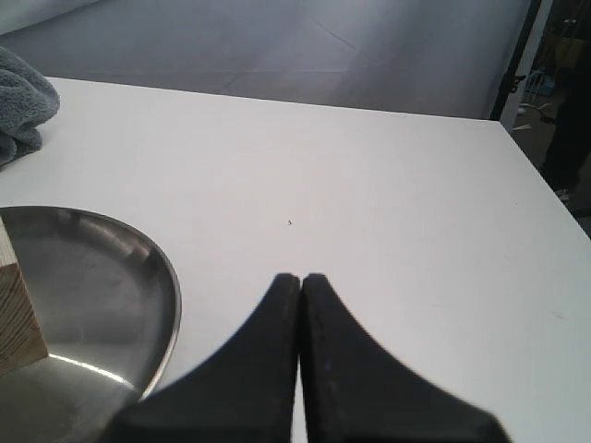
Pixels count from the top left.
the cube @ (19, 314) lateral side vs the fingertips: left
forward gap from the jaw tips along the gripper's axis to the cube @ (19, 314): 12.5 cm
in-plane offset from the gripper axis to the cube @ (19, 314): 15.7 cm to the left, 7.8 cm down
